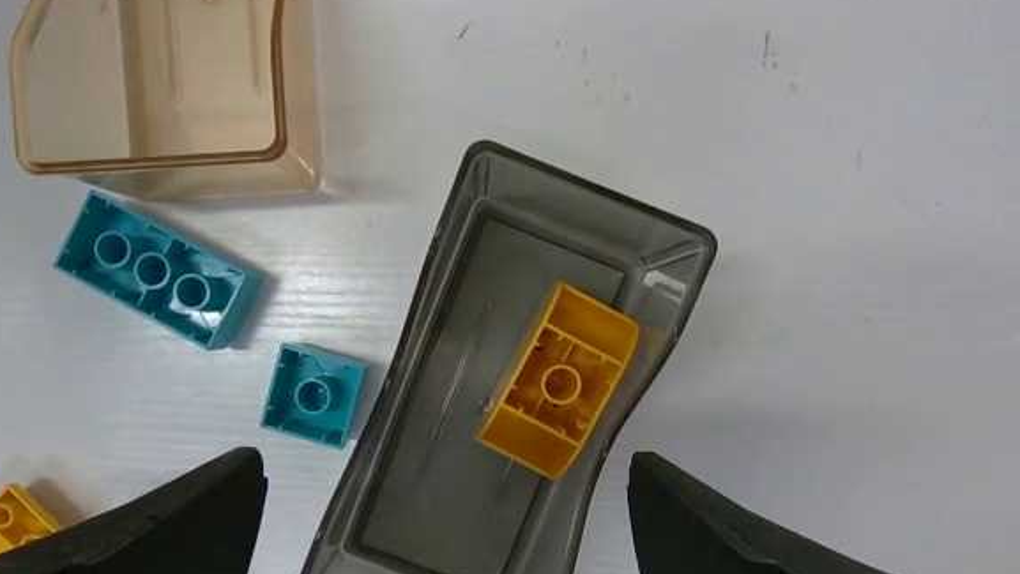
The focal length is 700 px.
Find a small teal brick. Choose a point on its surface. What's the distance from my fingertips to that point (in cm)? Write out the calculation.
Where the fingertips would meet: pixel (442, 467), depth: about 14.9 cm
Small teal brick: pixel (119, 251), depth: about 25.2 cm
Ahead = object depth - fingertip depth = 25.2 - 14.9 = 10.3 cm
Right of the fingertips: about -12.2 cm
Down from the fingertips: about -6.5 cm
Distance = sqrt(ahead^2 + right^2 + down^2) = sqrt(10.3^2 + (-12.2)^2 + (-6.5)^2) = 17.2 cm
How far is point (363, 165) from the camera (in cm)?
26.5
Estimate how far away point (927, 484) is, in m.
0.276
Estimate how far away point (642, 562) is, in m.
0.137
